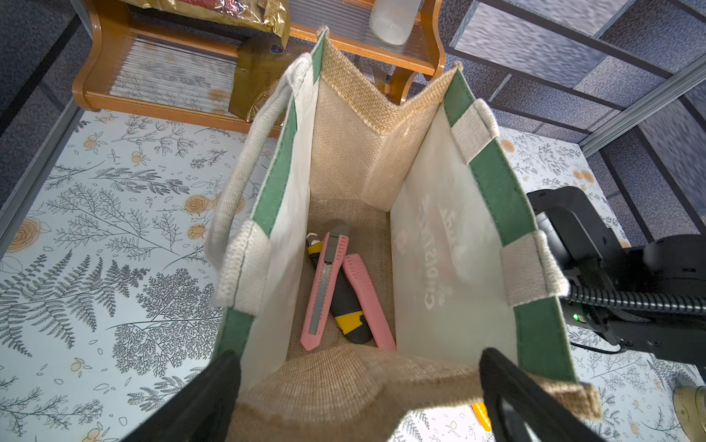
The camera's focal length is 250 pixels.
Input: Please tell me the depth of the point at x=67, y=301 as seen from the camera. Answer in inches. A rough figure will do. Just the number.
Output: 10
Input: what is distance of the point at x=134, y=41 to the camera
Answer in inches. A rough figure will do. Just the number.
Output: 17
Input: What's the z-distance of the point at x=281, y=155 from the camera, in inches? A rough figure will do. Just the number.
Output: 6
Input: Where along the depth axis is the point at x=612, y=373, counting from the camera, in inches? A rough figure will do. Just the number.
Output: 17
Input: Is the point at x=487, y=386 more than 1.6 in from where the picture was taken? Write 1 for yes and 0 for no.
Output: 1
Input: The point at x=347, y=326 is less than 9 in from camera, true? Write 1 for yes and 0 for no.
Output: 0
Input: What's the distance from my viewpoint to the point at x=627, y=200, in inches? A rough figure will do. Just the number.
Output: 27
